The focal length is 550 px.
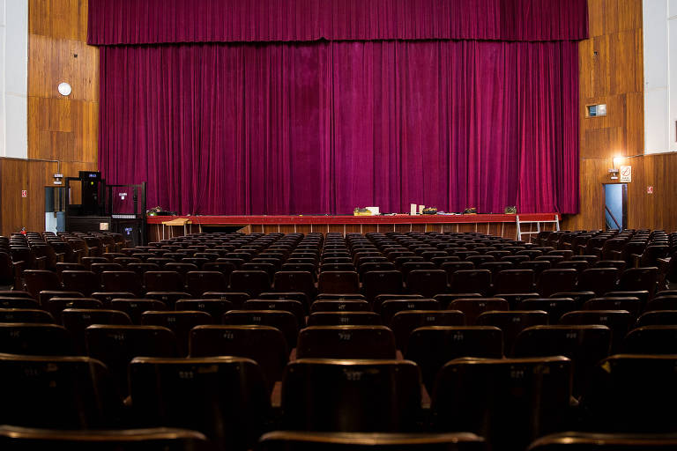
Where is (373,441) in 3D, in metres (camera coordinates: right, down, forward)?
(0.09, 0.58, 1.47)

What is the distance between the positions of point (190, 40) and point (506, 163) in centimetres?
1294

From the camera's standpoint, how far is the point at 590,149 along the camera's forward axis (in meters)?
19.9

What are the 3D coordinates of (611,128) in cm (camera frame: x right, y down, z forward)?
(947, -338, 1909)

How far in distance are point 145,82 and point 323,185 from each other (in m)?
8.02

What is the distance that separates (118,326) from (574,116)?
20.6m

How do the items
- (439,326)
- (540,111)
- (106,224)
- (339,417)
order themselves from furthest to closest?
(540,111) > (106,224) > (439,326) > (339,417)

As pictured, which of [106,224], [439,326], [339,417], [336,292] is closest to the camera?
[339,417]

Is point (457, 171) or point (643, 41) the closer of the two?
point (643, 41)

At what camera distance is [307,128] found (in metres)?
21.6

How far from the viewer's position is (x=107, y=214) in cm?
1970

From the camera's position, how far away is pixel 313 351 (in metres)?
3.10

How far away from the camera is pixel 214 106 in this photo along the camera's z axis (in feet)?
70.7

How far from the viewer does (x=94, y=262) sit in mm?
7227

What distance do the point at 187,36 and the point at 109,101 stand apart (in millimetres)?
3881

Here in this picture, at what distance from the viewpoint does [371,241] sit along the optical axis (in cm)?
1198

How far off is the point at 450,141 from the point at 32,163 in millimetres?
15064

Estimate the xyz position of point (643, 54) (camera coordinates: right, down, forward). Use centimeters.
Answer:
(1000, -561, 1802)

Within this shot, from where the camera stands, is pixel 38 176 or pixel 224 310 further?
pixel 38 176

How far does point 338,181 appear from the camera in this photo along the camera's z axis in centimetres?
2150

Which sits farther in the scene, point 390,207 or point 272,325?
point 390,207

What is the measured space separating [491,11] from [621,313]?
19.5 meters

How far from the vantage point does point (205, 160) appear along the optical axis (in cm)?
2145
